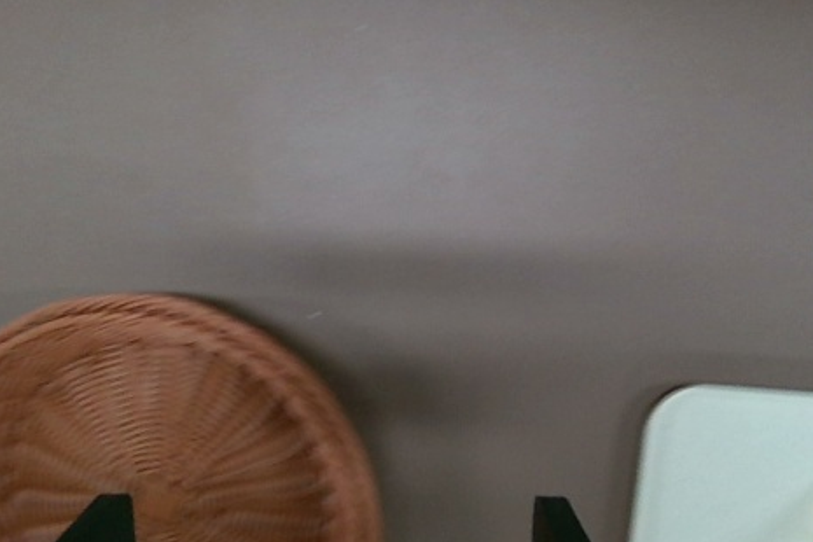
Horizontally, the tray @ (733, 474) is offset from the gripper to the right.
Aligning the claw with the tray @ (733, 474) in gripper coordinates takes 9.6 inches right and 4.7 inches down.
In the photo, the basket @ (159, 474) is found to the left of the gripper.
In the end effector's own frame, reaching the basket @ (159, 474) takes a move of 5.6 inches left, 4.8 inches down and 11.0 inches forward.
